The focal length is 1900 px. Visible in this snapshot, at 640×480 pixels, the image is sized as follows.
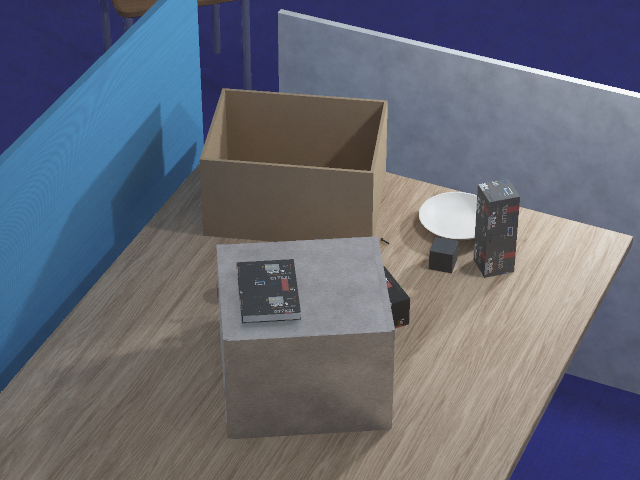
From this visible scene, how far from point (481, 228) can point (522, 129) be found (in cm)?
61.4

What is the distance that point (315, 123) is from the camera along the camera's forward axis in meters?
4.596

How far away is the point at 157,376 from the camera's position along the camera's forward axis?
160.86 inches

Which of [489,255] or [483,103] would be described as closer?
[489,255]

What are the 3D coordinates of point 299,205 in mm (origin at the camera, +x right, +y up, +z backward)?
(-47, 80, -4385)

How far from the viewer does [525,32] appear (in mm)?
6673

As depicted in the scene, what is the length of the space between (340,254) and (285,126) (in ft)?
2.320

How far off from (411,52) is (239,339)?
1335mm

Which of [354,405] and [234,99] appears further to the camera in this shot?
[234,99]

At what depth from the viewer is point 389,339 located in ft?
12.477

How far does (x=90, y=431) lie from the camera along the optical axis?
3950mm

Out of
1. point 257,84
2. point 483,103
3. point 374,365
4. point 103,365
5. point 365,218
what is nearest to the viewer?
point 374,365

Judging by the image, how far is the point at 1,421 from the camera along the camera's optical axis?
3.974m

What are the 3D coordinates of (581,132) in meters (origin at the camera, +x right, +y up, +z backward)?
(0.657, 0.270, -4.773)

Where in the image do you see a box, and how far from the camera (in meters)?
(496, 228), 4.273 meters

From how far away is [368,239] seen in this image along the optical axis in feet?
13.217

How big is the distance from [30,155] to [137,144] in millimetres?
511

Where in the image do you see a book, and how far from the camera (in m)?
(268, 291), 3.860 m

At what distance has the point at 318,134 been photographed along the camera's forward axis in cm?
461.4
